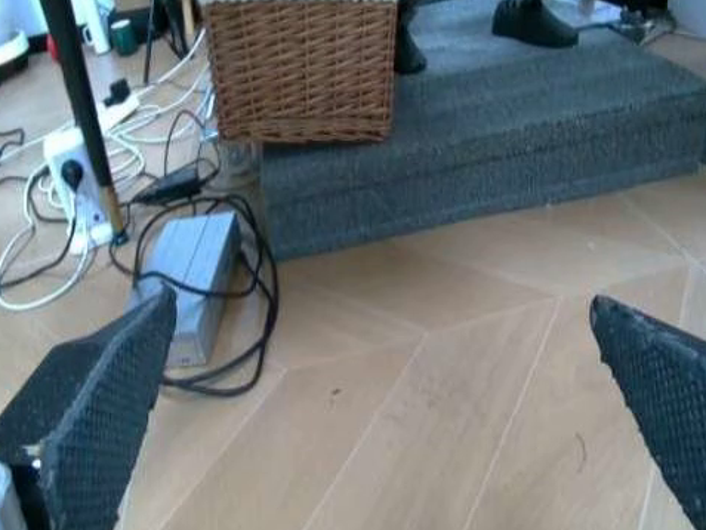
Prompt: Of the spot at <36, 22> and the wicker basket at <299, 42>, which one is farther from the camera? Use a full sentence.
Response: Of the wicker basket at <299, 42> and the spot at <36, 22>, the one sitting further away is the spot at <36, 22>.

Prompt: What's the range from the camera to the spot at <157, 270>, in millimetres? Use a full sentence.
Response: In camera coordinates, the spot at <157, 270> has a depth of 760 millimetres.

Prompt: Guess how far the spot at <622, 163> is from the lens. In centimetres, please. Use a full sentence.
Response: The camera is separated from the spot at <622, 163> by 85.6 centimetres.

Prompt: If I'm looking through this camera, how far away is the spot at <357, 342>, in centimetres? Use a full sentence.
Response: Measured from the camera, the spot at <357, 342> is 67.6 centimetres away.

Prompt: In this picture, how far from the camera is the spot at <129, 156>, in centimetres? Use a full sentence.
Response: From the lens, the spot at <129, 156> is about 123.4 centimetres away.

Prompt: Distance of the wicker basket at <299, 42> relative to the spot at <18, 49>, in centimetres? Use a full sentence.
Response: Measured in 3D, the distance from the spot at <18, 49> to the wicker basket at <299, 42> is 183.8 centimetres.

